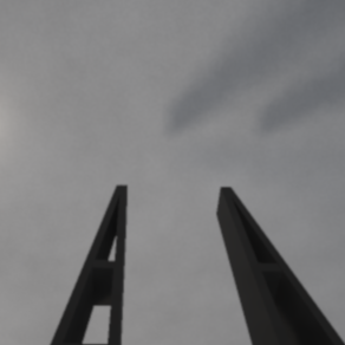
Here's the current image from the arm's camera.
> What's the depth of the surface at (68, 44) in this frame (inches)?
It's 3.4in away.
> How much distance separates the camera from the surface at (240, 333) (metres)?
Close to 0.166m.
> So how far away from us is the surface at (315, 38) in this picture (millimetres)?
It's 94mm away.
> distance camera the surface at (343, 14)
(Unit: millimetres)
I'd estimate 91mm.
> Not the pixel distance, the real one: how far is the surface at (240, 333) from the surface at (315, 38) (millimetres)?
Roughly 128mm in a straight line.
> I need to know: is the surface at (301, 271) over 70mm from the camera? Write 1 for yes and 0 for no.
1
